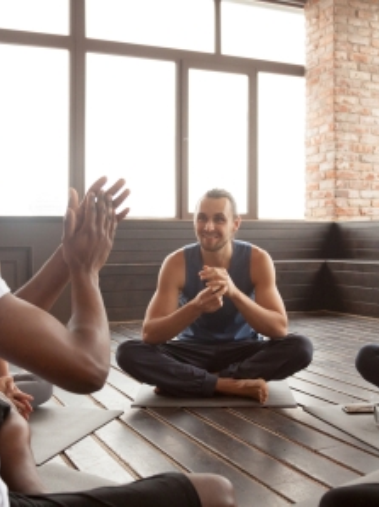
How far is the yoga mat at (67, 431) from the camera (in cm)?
244.5
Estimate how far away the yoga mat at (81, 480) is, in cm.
185.4
